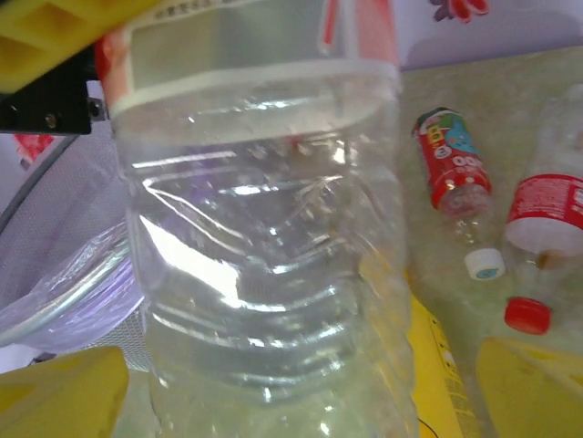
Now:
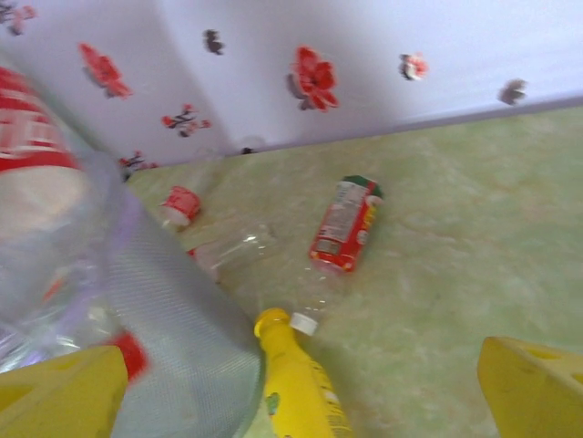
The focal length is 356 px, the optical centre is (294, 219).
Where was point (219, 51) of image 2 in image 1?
out of view
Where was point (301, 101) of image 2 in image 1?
[438, 9]
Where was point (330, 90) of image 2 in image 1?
out of view
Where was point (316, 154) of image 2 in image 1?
[447, 78]
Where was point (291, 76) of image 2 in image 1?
out of view
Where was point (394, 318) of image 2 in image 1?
[539, 279]
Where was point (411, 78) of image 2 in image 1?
out of view
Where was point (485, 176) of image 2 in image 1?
out of view
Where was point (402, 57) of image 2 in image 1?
out of view
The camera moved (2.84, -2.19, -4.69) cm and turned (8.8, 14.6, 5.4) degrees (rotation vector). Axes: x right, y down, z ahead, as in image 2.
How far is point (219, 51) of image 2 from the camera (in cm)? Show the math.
In image 1: out of view, so can't triangulate
Estimated depth ~ 58.7 cm
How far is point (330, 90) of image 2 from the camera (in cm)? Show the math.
In image 1: out of view, so can't triangulate
Estimated depth ~ 58.9 cm
